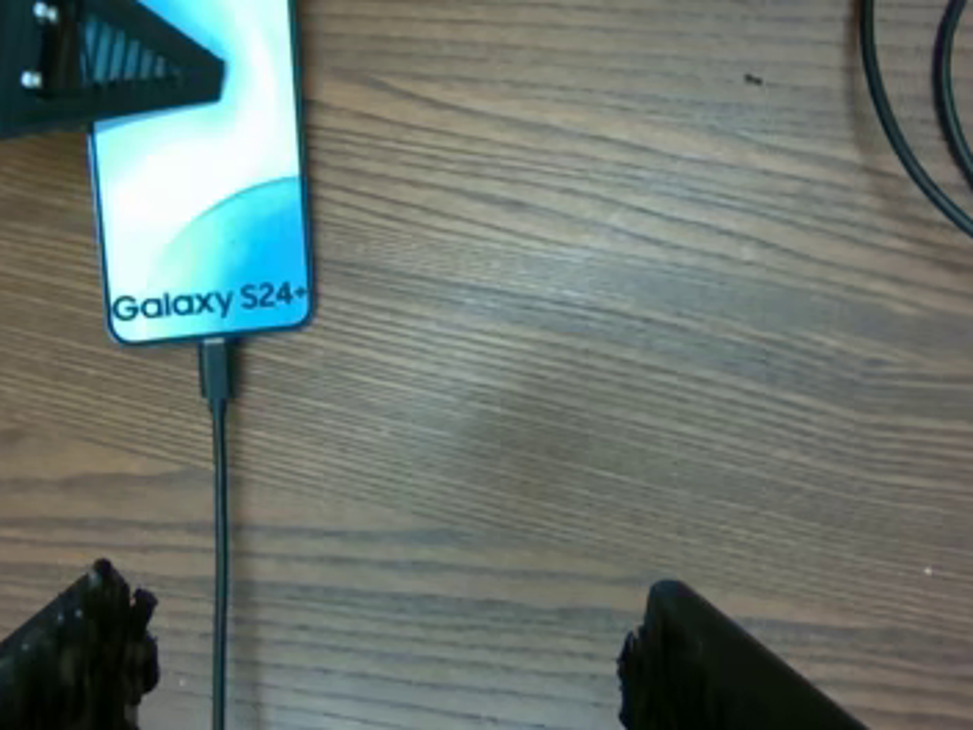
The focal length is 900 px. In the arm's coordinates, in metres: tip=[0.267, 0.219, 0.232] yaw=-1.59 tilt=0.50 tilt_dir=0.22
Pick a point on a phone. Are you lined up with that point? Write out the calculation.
Phone: at (200, 186)
Spot straight below the gripper: (490, 424)
Gap right in the picture ≈ -0.104 m
Gap up in the picture ≈ 0.085 m
Picture right, in the arm's axes = (cos(yaw), sin(yaw)) = (cos(-1.59), sin(-1.59)) = (-0.019, -1.000)
Picture up, in the arm's axes = (-sin(yaw), cos(yaw)) = (1.000, -0.019)
Move = gap right * picture right + gap up * picture up = -0.104 * (-0.019, -1.000) + 0.085 * (1.000, -0.019) = (0.087, 0.102) m
Target = tip + move = (0.267, 0.219) + (0.087, 0.102) = (0.354, 0.321) m
Length of the move = sqrt(0.087^2 + 0.102^2) = 0.134 m
Lined up (within 0.02 m)? 0.134 >= 0.02, so no
